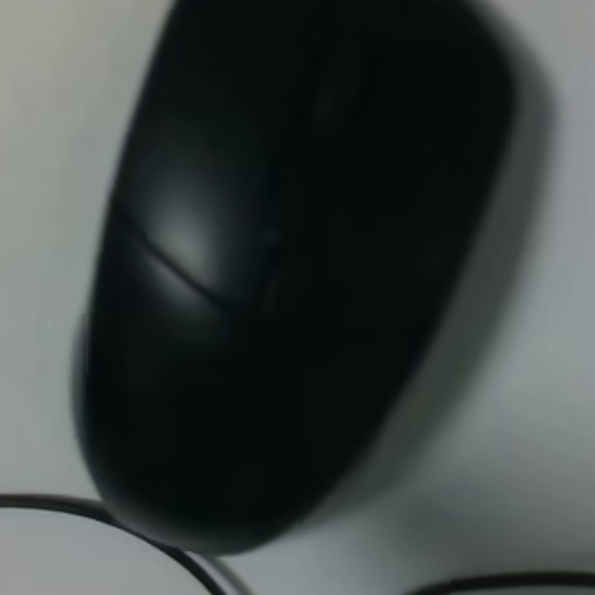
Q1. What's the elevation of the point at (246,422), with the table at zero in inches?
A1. About 1.5 inches

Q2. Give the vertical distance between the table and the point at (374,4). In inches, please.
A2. About 1.1 inches

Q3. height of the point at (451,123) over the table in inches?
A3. About 1.1 inches

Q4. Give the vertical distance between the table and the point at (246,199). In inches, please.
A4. About 1.4 inches

